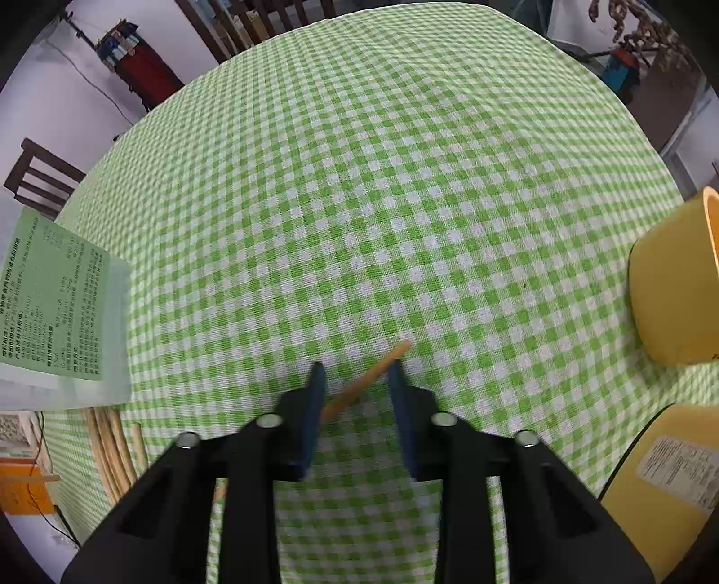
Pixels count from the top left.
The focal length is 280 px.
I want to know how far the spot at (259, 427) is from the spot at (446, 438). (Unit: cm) ~5.5 cm
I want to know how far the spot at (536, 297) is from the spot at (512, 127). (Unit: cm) ~11.2 cm
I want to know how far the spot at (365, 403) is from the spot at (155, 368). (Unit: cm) ~14.3 cm
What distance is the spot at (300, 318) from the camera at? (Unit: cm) About 13.2 cm.
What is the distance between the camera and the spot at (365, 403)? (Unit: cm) Roughly 11.8 cm.
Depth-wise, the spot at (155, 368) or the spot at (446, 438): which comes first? the spot at (446, 438)
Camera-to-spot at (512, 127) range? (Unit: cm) About 13.2 cm.
